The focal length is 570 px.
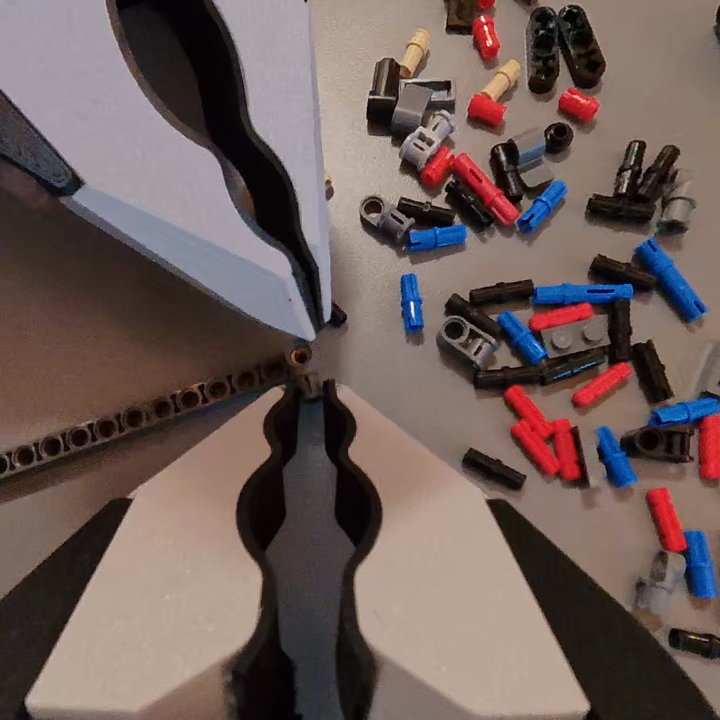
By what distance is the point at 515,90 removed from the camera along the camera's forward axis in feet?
0.593

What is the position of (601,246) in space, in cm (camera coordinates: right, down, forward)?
(6.4, -2.9, 16.8)

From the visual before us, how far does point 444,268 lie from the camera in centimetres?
16.7

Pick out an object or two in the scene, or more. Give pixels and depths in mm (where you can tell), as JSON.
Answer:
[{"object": "long black Technic beam", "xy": [137, 418], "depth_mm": 155}, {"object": "small dark grey connector", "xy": [310, 382]}, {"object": "loose pins", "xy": [604, 387], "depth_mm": 153}]

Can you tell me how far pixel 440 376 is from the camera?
159 millimetres

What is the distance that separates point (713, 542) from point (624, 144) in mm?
109

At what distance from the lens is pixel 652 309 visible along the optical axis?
0.533 ft

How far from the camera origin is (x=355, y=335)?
0.534ft

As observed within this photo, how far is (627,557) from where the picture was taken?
145 mm

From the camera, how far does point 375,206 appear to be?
17.2 cm

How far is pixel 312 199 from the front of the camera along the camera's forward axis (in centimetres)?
12.8

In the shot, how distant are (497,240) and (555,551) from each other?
10.4cm

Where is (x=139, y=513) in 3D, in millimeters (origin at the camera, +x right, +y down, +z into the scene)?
(-35, 24, 85)
